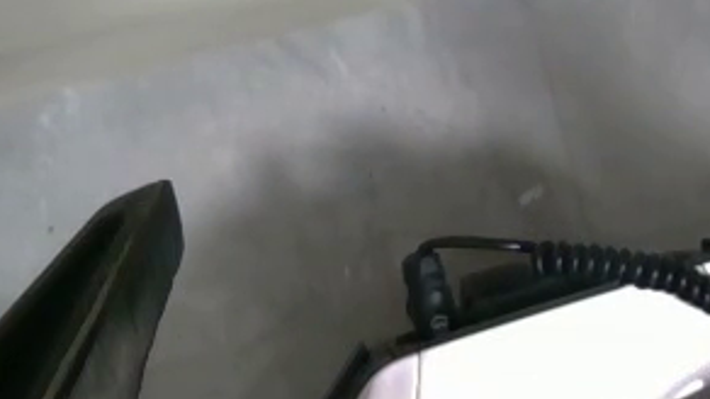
Report the depth value at the point at column 351, row 62. (in centimeters)

It's about 65.9 centimetres away.

What's the depth to the point at column 244, row 79 (centimeters)?

Maybe 65.5 centimetres.

What's the depth to the point at column 404, row 139 (centimeters)?

The camera is 66.4 centimetres from the point at column 404, row 139.

Is the separation between the point at column 492, row 154 and the camera under 40 centimetres?

no

